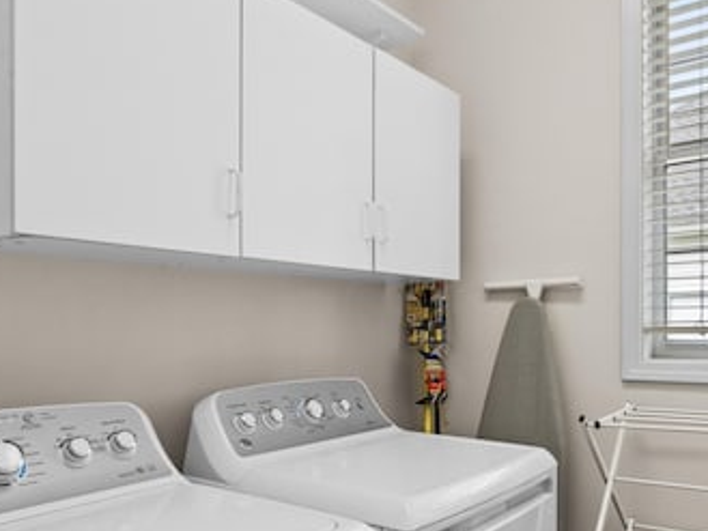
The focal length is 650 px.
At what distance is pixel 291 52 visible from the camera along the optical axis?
1627 millimetres

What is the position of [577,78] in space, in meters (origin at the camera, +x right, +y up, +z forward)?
(0.73, 0.60, 2.10)

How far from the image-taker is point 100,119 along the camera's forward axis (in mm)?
1267

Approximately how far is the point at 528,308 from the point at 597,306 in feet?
0.71

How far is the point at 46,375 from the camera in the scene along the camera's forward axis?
149 centimetres

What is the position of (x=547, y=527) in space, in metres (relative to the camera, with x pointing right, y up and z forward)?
(0.48, -0.65, 1.53)

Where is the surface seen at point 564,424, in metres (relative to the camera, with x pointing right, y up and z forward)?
(0.68, -0.51, 2.00)

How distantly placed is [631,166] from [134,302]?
146 cm

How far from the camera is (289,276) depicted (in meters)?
2.03

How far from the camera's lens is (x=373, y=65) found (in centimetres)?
186

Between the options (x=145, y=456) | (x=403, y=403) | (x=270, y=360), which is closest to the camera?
(x=145, y=456)

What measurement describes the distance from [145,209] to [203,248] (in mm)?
145

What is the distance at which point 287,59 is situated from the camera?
1618 mm

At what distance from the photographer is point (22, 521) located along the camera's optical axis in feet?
3.60

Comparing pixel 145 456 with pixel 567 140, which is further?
pixel 567 140

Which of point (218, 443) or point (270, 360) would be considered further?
point (270, 360)

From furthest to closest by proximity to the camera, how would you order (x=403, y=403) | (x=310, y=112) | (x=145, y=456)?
1. (x=403, y=403)
2. (x=310, y=112)
3. (x=145, y=456)

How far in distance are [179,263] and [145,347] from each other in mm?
227

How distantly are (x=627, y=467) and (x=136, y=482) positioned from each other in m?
1.40

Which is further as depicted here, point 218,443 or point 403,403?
point 403,403

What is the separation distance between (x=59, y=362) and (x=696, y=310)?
171 cm

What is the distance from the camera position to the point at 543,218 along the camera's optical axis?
214 centimetres

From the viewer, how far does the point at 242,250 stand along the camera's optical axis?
1483mm
